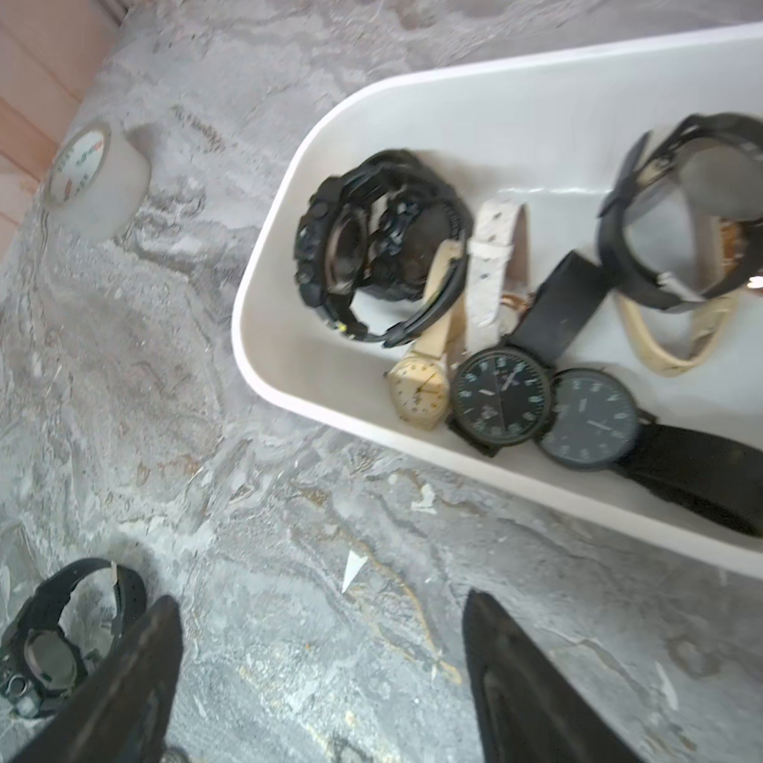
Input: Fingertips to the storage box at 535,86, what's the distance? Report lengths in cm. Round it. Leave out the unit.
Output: 21
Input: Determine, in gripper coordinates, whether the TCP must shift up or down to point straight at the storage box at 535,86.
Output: up
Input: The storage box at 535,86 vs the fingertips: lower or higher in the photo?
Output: higher
